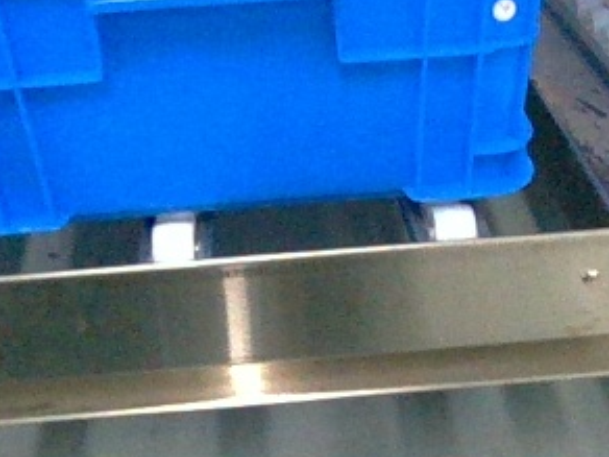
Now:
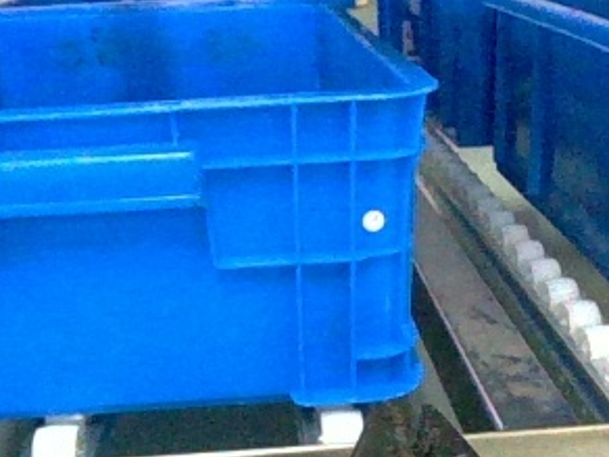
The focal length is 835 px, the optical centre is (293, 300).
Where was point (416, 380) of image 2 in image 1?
[528, 176]
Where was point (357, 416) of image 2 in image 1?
[469, 212]
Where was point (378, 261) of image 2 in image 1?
[505, 53]
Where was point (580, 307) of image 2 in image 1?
out of view
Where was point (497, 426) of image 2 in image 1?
out of view
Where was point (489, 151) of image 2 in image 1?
out of view
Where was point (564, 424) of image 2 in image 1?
out of view
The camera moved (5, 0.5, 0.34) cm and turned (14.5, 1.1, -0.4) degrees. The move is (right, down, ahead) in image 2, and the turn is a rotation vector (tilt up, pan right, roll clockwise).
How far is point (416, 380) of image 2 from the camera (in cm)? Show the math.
Same point in image 1: (528, 176)
Lens distortion: small
Without the rotation = (528, 176) rotated by (-14.5, -1.1, 0.4) degrees = (510, 390)
Shift in x = 510 - 416 = 94 px
Pixels from centre = 510 - 293 = 217 px
Depth = (focal length · move right - pixels from centre · move ahead) / shift = (835 · 5 - 217 · 0.34) / 94 = (4175 - 73.78) / 94 = 4101.22 / 94 = 43.6 cm
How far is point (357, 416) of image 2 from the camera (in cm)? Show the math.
Same point in image 1: (469, 212)
Lens distortion: small
Without the rotation = (469, 212) rotated by (-14.5, -1.1, 0.4) degrees = (453, 426)
Shift in x = 453 - 357 = 96 px
Pixels from centre = 453 - 293 = 160 px
Depth = (focal length · move right - pixels from centre · move ahead) / shift = (835 · 5 - 160 · 0.34) / 96 = (4175 - 54.4) / 96 = 4120.6 / 96 = 42.9 cm
